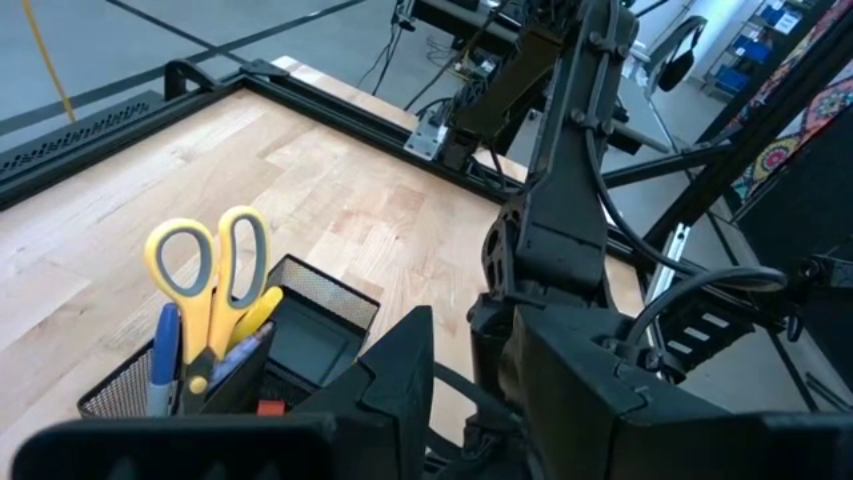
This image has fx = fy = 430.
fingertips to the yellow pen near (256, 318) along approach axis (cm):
15.4
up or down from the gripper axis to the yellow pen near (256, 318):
down
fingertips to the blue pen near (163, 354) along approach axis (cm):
11.8
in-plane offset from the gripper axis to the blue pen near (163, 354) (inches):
6.6 to the left; 3.6 down
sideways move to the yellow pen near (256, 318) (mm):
125 to the left
